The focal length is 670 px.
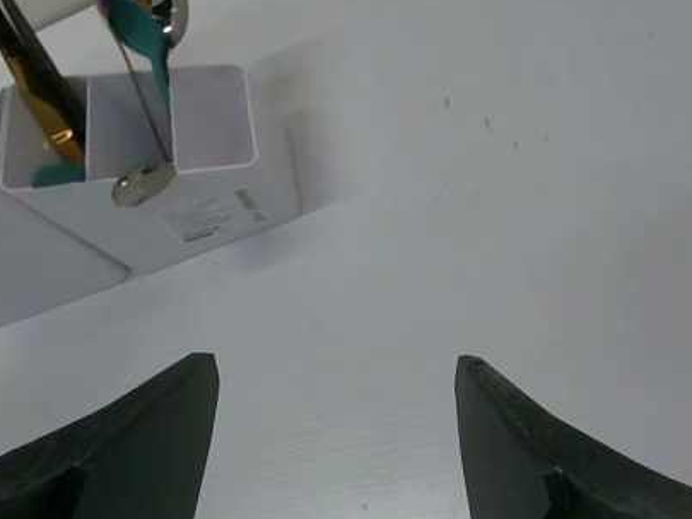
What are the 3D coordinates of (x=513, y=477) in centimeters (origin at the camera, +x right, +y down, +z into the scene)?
(2.3, 3.0, 9.2)

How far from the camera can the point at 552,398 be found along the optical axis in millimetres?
369

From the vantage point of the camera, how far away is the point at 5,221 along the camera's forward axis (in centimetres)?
43.7

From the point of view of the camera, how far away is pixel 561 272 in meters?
0.400

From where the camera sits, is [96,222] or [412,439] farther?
[96,222]

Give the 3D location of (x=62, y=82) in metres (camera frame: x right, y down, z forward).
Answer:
(-0.189, -0.118, 0.454)

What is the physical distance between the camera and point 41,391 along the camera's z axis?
508 mm

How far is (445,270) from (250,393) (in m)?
0.151

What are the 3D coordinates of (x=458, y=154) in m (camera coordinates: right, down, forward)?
(0.078, -0.072, 0.465)

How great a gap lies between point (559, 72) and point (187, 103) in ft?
0.838

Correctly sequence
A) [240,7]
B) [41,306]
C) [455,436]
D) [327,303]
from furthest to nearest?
[240,7], [41,306], [327,303], [455,436]

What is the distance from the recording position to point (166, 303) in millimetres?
503

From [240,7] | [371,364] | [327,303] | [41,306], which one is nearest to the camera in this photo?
[371,364]

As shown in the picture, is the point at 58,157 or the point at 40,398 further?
the point at 40,398

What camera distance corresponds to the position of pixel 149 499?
104mm

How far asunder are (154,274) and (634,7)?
0.398 meters

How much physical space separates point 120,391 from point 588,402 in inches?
12.58

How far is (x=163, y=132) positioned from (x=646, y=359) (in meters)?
0.351

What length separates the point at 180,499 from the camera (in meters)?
0.120

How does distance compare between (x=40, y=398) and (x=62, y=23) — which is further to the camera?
(x=62, y=23)

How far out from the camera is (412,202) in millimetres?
461

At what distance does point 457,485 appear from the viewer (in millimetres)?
368

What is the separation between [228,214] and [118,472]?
388mm
